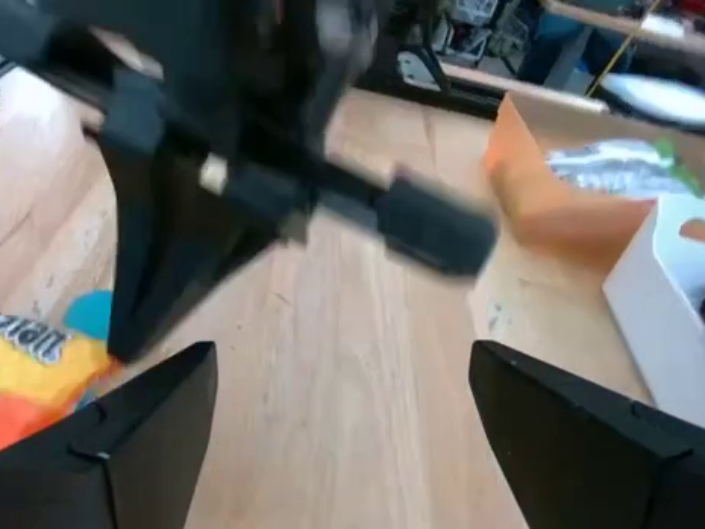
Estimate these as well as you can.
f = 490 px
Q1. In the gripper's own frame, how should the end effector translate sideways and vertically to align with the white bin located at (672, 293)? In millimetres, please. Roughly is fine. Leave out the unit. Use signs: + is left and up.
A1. -229, -64

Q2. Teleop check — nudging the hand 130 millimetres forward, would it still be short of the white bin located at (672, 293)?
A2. Yes

